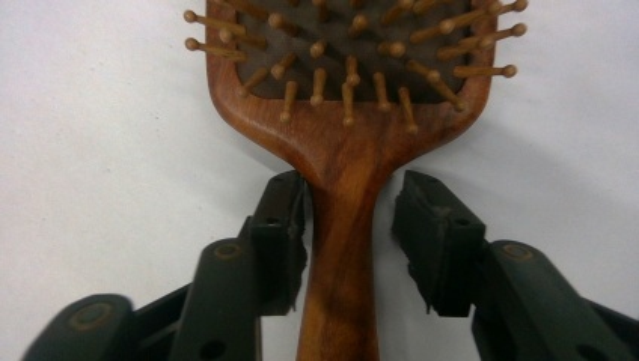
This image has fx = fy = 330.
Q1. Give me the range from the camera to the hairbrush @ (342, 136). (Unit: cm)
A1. 8.0

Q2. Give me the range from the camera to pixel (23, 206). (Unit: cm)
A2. 10.9

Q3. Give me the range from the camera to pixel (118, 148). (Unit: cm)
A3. 10.8

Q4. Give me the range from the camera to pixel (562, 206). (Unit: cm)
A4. 10.9

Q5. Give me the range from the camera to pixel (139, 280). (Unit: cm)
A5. 11.1

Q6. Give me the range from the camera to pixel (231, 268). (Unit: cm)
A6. 6.1

